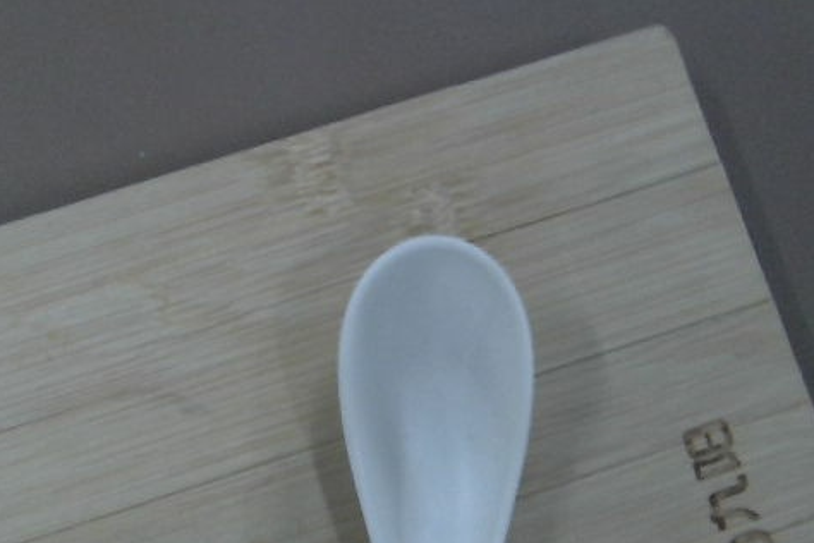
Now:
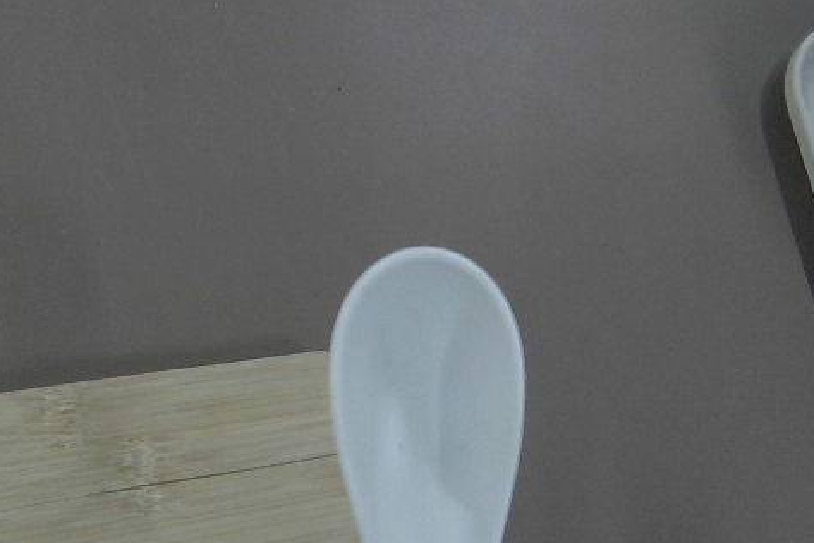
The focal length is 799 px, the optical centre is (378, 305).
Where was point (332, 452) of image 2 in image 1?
[703, 164]
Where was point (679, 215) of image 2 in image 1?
out of view
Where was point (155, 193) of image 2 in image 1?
out of view
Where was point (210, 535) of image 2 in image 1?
[551, 302]
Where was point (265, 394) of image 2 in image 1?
[586, 99]
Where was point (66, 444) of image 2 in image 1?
[330, 208]
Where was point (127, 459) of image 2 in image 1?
[417, 216]
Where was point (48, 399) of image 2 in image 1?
[294, 152]
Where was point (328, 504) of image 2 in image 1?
[709, 238]
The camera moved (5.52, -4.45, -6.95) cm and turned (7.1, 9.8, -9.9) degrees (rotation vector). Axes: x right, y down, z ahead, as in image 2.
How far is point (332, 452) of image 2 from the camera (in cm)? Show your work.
In image 1: (703, 164)
Lens distortion: small
Without the rotation = (703, 164) rotated by (-7.1, -9.8, 9.9) degrees = (560, 312)
Shift in x = 560 - 332 = 228 px
Pixels from centre = 560 - 378 = 182 px
Depth = (focal length * move right - pixels from centre * move ahead) / shift = (799 * 5.52 - 182 * (-6.95)) / 228 = (4410.48 - (-1264.9)) / 228 = 5675.38 / 228 = 24.9 cm
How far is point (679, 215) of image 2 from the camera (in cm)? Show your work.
In image 1: out of view, so can't triangulate
Depth by eye: about 31.4 cm
